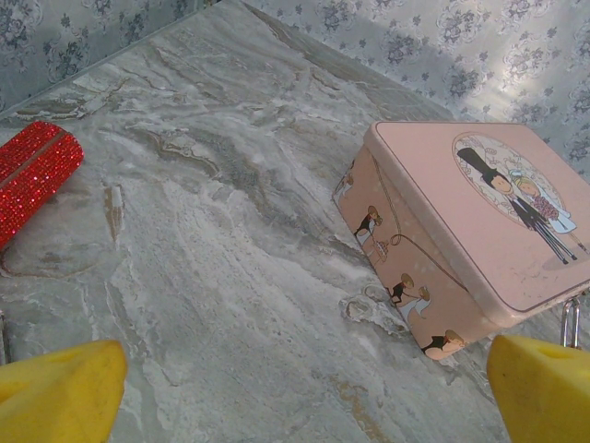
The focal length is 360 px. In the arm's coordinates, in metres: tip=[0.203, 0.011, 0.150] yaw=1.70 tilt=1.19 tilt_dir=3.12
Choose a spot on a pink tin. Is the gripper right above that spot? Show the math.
Pink tin: pixel (466, 214)
Going straight down, the gripper lands: below the image
Offset right in the image ≈ 0.144 m
Offset up in the image ≈ 0.141 m
Image right, in the arm's axes = (cos(yaw), sin(yaw)) = (cos(1.70), sin(1.70)) = (-0.129, 0.992)
Image up, in the arm's axes = (-sin(yaw), cos(yaw)) = (-0.992, -0.129)
Move = offset right × image right + offset up × image up = 0.144 × (-0.129, 0.992) + 0.141 × (-0.992, -0.129) = (-0.158, 0.125) m
New position = tip + move = (0.203, 0.011) + (-0.158, 0.125) = (0.045, 0.136) m
Distance to move = √((-0.158)² + 0.125²) = 0.201 m
Lined up (within 0.02 m)? 0.201 ≥ 0.02, so no
